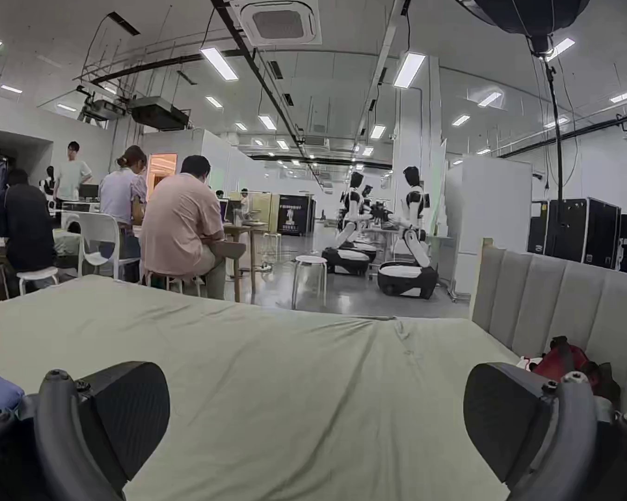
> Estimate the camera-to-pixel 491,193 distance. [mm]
2581 mm
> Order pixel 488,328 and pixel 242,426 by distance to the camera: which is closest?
Pixel 242,426
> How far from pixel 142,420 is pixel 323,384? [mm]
599 mm
